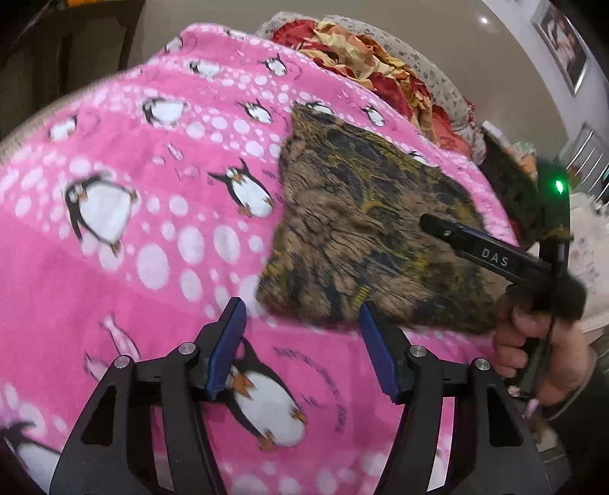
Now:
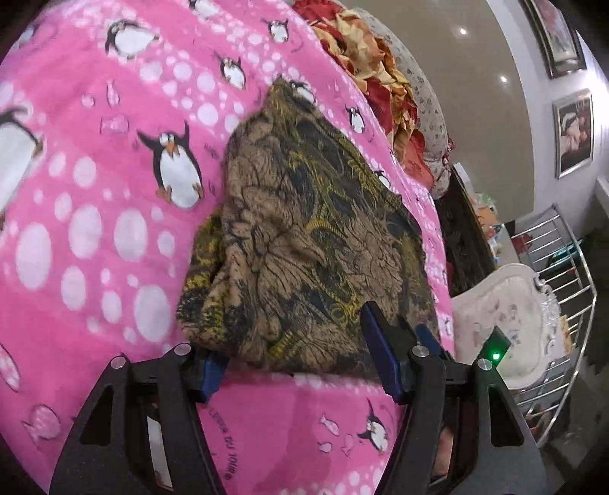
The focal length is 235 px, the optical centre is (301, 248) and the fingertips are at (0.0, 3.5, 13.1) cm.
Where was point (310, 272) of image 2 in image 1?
[375, 241]
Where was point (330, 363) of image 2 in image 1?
[411, 308]
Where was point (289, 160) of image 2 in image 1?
[330, 162]
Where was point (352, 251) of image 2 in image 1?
[406, 221]
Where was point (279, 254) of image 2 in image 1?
[345, 230]
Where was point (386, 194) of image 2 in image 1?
[426, 169]
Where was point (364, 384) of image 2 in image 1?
[454, 334]
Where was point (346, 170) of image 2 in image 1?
[382, 160]
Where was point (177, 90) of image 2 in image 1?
[223, 137]
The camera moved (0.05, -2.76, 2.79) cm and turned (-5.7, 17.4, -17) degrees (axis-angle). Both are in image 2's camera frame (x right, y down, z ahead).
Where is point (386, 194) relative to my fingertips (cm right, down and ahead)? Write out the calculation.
In image 1: (426, 169)
Lens distortion: too large to triangulate
Estimated depth ≈ 33.4 cm
Right of the camera ≈ 13.0 cm
Down from the camera ≈ -8.2 cm
Offset = (right, down, depth) - fingertips = (13.0, -8.2, 33.4) - (0.0, 3.5, 13.1) = (13.0, -11.7, 20.3) cm
If I closed now, would that point be between the fingertips? no
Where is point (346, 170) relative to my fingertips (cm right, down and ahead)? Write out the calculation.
In image 1: (382, 160)
Lens distortion: too large to triangulate
Estimated depth ≈ 26.5 cm
Right of the camera ≈ 5.3 cm
Down from the camera ≈ -9.2 cm
Offset = (right, down, depth) - fingertips = (5.3, -9.2, 26.5) - (0.0, 3.5, 13.1) = (5.3, -12.7, 13.4) cm
If I closed now, would that point be between the fingertips? no
